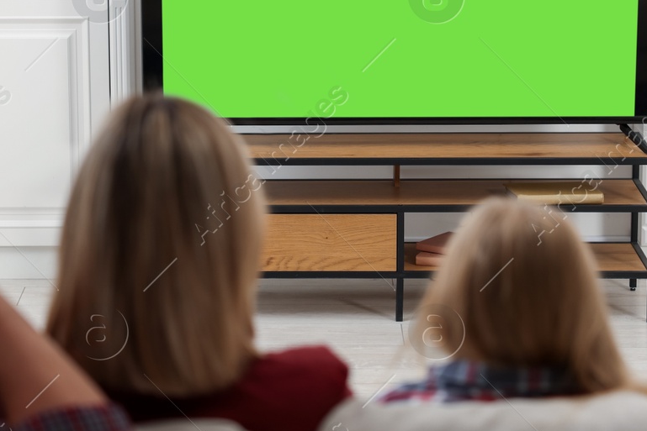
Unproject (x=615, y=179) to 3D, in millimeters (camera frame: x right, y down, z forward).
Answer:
(957, -121, 3734)

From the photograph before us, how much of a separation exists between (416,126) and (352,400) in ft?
9.43

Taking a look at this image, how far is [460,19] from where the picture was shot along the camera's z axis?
3528mm

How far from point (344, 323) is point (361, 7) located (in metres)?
0.98

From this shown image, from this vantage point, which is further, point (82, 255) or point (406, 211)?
point (406, 211)

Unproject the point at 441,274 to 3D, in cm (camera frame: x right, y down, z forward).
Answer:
(12, 6, 112)

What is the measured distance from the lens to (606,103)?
3.59 meters

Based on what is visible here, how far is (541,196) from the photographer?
3507 millimetres

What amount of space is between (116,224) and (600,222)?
3.21m

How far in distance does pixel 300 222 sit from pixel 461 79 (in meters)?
0.70

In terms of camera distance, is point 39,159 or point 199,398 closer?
point 199,398

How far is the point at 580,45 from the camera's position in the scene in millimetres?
3543

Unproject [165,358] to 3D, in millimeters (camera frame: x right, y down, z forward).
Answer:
(-132, 119, 937)

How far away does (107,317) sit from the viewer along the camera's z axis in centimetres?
92

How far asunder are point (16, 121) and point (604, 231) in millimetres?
2036

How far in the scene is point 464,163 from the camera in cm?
342

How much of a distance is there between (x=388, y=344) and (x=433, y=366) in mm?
2053

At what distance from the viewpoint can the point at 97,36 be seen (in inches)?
144

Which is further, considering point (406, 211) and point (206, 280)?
point (406, 211)

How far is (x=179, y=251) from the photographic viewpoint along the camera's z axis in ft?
2.98

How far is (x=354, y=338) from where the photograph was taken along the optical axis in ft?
10.6
